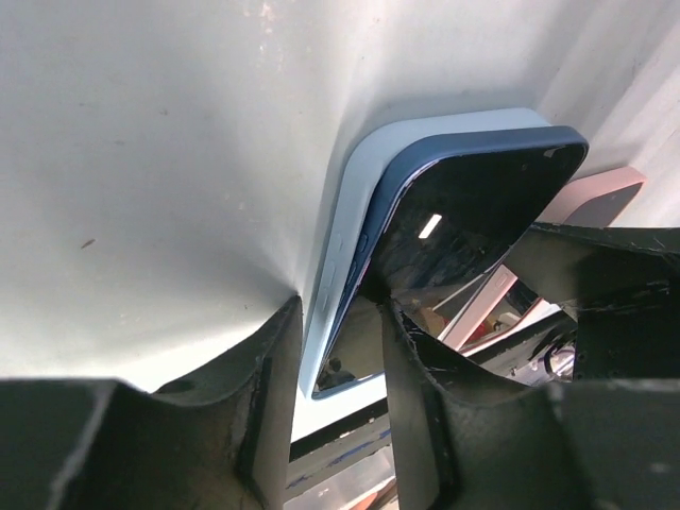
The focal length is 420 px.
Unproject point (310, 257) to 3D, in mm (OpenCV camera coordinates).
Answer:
(-10, 0, 132)

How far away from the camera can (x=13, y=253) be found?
80 millimetres

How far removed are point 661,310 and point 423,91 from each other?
14.7cm

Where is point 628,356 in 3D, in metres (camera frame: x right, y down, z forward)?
(0.123, 0.042, 0.177)

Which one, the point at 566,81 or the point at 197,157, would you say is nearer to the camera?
the point at 197,157

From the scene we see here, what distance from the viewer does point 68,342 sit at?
10.4 centimetres

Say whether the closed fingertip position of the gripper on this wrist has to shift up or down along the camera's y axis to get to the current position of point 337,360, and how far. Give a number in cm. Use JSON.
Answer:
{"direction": "down", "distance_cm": 2.5}

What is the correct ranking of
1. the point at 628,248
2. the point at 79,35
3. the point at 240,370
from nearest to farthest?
the point at 79,35 → the point at 240,370 → the point at 628,248

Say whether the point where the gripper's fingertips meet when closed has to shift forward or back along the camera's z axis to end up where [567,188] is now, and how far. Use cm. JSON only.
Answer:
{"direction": "forward", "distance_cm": 4.3}

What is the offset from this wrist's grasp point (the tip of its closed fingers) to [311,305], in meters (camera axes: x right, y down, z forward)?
(-0.010, 0.000, 0.006)

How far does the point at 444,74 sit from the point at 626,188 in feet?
0.521

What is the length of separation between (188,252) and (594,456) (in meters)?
0.094

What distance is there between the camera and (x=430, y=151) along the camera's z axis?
0.099 m

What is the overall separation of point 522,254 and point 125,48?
164mm

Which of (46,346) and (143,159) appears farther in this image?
(46,346)

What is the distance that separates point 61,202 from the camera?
77 millimetres

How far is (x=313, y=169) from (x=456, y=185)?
0.038m

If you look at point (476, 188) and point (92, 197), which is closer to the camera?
point (92, 197)

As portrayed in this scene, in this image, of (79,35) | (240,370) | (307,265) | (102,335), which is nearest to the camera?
(79,35)

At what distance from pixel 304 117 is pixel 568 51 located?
0.089 meters

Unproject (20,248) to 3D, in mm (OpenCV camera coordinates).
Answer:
(-63, -2, 79)

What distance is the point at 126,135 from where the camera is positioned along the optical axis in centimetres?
7.5

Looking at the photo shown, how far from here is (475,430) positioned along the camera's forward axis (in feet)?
0.157

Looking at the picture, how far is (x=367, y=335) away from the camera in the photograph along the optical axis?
166 mm

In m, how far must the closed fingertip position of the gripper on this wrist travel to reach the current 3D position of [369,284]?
0.022

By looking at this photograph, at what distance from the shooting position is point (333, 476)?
438mm

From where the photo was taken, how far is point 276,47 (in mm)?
77
